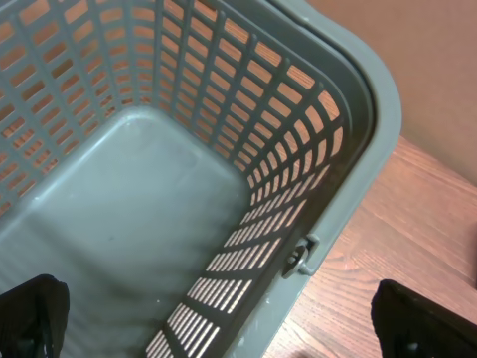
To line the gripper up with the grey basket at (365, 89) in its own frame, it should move 102 mm to the right and 31 mm up.
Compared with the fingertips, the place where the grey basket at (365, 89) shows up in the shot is higher.
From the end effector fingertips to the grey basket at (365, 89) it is 187 mm.
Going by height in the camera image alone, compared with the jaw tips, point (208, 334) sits lower.
